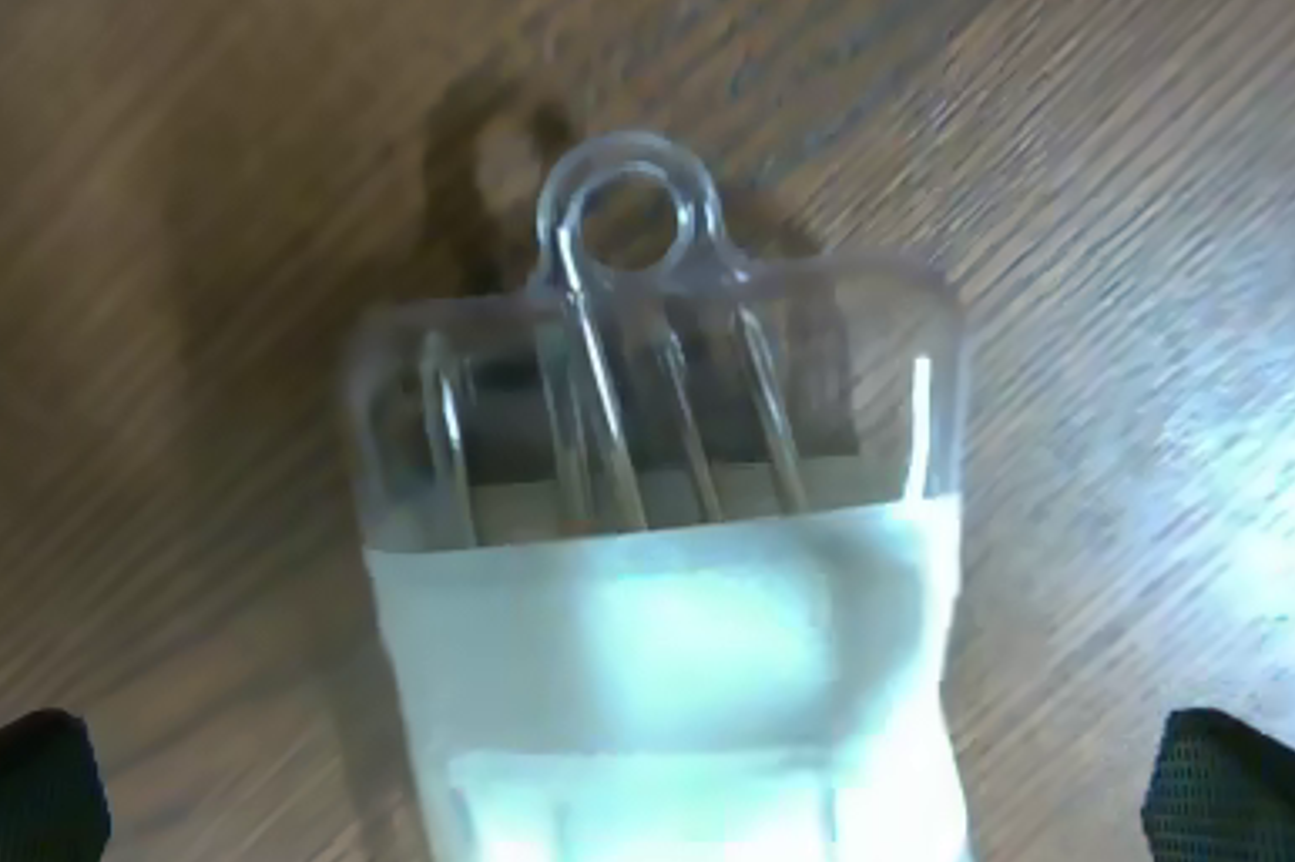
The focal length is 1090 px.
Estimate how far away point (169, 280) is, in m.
0.144
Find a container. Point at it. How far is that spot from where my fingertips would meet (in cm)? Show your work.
Where the fingertips would meet: at (605, 768), depth ≈ 9.5 cm
Container: at (659, 437), depth ≈ 14.4 cm
Forward = object depth - fingertip depth = 14.4 - 9.5 = 4.9 cm
Right of the fingertips ≈ 0.7 cm
Down from the fingertips ≈ -2.6 cm
Total distance = sqrt(forward^2 + right^2 + down^2) = sqrt(4.9^2 + 0.7^2 + (-2.6)^2) = 5.6 cm
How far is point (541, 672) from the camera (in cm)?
11.9
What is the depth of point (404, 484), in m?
0.145
